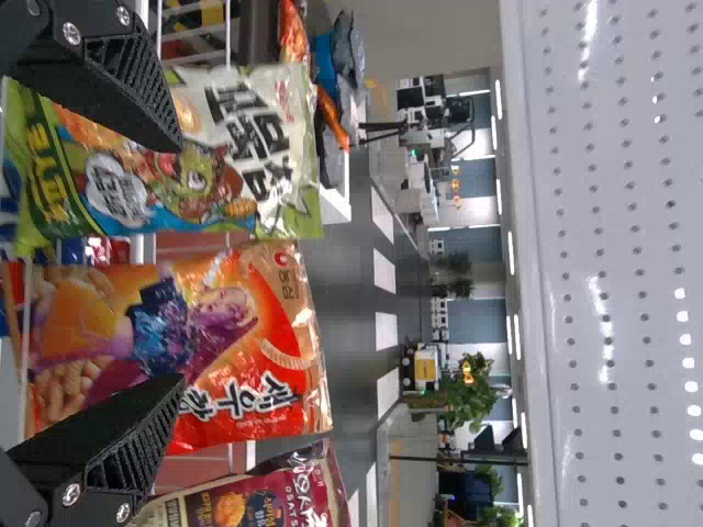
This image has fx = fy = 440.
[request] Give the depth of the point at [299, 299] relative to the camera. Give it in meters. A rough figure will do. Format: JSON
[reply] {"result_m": 0.37}
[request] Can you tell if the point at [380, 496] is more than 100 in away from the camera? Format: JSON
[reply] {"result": true}
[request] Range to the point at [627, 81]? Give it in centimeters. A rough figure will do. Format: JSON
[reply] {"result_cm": 32}
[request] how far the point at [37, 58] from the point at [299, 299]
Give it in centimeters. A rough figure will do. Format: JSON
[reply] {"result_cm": 28}
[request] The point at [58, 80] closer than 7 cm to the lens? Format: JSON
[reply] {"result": false}
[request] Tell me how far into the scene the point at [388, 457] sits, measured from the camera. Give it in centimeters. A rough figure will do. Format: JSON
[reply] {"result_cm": 497}
